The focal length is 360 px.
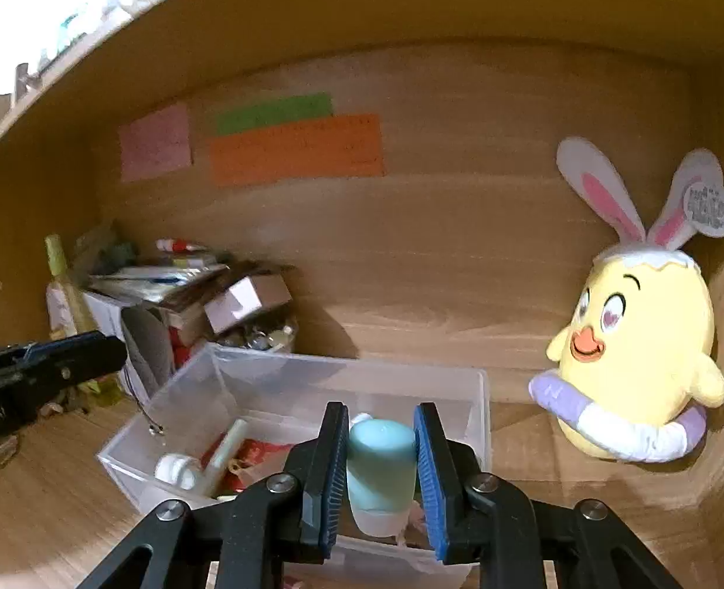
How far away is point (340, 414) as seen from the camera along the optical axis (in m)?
0.105

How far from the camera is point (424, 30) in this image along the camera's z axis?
0.241 metres

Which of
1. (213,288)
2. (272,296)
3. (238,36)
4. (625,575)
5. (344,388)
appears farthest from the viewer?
(272,296)

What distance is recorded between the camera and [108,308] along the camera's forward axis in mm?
307

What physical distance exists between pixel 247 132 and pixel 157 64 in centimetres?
14.7

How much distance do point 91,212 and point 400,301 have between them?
1.671ft

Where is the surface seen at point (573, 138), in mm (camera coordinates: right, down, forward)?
(185, -145, 263)

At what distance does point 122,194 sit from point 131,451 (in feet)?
1.328

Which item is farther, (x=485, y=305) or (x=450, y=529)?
(x=485, y=305)

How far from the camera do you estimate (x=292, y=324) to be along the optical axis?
1.293ft

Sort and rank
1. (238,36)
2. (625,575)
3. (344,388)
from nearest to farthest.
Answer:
(625,575)
(238,36)
(344,388)

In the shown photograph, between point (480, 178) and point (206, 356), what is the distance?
0.311 meters

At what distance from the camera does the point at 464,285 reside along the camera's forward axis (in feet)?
1.196

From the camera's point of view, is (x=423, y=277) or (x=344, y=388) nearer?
(x=344, y=388)

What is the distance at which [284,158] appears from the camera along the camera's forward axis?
0.367 metres

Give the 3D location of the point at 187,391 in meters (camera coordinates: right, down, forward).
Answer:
(-0.158, 0.084, 0.292)

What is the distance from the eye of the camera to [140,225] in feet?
1.505

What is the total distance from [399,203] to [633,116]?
257 millimetres

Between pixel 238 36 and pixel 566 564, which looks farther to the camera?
pixel 238 36

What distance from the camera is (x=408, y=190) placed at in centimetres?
34.5

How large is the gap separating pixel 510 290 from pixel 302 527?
33.8 cm

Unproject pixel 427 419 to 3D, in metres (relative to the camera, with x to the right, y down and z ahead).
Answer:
(0.019, 0.036, 0.100)

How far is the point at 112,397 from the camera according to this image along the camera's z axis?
36.9 cm
